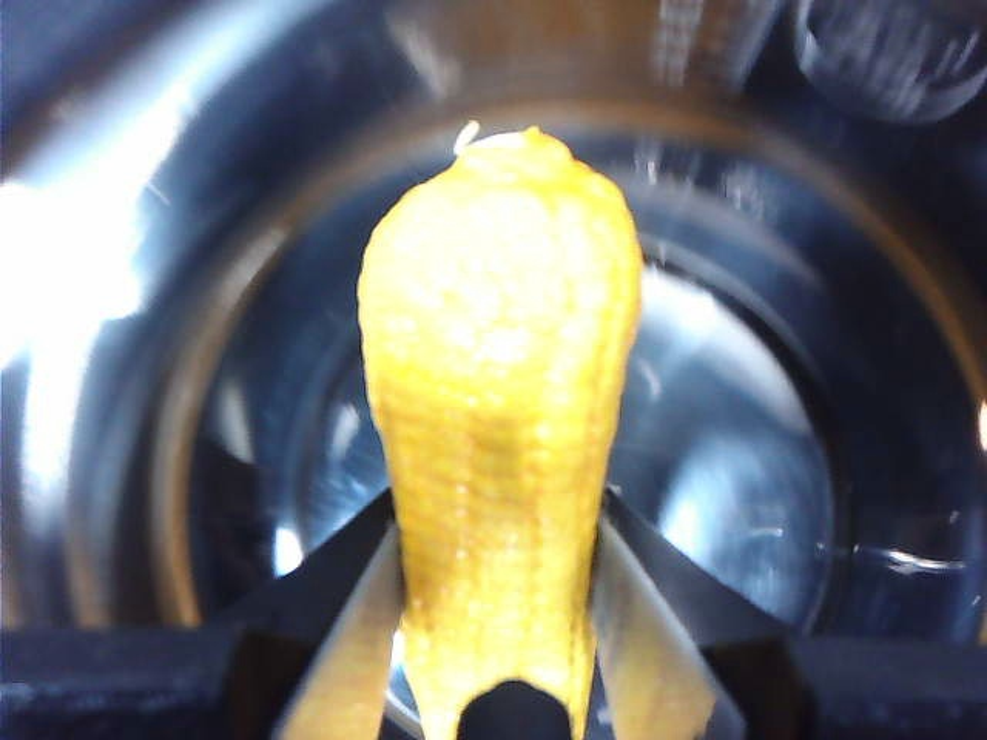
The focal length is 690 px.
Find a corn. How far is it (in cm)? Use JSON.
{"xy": [498, 289], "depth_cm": 8.9}
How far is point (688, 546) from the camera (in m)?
0.186
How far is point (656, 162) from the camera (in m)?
0.178
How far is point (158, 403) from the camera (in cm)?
16.4
